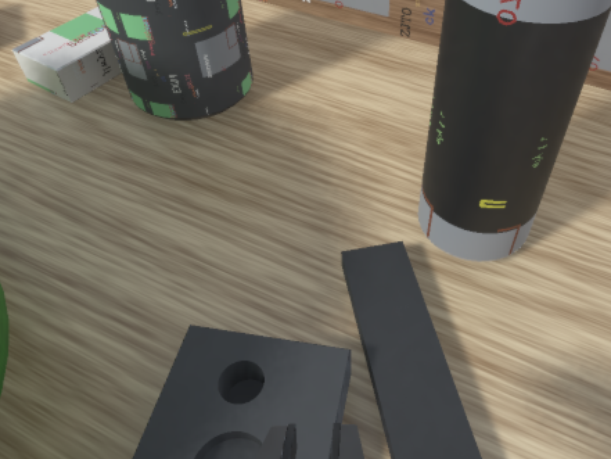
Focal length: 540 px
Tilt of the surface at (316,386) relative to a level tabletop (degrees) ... 0°
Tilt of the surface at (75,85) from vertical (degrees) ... 0°
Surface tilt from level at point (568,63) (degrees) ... 90°
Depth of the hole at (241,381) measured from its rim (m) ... 0.015 m
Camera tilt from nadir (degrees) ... 41°
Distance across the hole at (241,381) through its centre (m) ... 0.016 m
